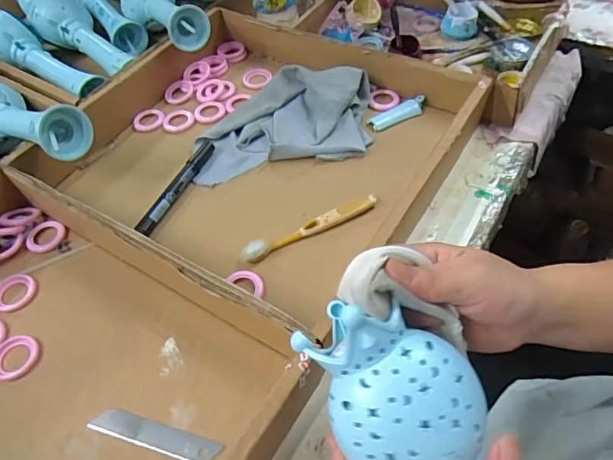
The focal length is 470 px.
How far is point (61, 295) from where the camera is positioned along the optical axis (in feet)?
1.387

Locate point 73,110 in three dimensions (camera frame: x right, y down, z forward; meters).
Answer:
(-0.216, -0.111, 0.436)

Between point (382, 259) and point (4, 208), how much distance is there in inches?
16.04

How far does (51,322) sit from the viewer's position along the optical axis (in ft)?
1.330

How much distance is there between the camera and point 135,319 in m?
0.404

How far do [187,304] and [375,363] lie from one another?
0.722ft

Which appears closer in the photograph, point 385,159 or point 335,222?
point 335,222

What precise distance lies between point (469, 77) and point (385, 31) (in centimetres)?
19.0

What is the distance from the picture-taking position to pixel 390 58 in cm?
53.3

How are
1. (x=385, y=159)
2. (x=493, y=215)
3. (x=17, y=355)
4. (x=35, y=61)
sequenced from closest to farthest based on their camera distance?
(x=17, y=355), (x=493, y=215), (x=385, y=159), (x=35, y=61)

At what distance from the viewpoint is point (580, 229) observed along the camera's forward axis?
35.46 inches

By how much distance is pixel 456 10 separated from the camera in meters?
0.617

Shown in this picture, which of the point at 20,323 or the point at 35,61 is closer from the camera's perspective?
the point at 20,323

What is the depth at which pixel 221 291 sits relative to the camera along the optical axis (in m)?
0.354

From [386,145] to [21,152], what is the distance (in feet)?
1.237

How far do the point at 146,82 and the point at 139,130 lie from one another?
63mm

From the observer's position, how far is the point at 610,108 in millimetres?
813

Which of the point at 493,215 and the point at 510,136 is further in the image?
the point at 510,136

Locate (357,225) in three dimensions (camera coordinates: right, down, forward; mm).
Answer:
(48, -5, 440)

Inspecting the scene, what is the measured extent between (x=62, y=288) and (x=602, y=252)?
0.933 metres

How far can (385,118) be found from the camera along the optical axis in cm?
53.1

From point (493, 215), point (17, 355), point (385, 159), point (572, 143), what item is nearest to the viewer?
point (17, 355)

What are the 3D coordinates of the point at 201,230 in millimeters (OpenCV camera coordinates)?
(-100, 0, 448)
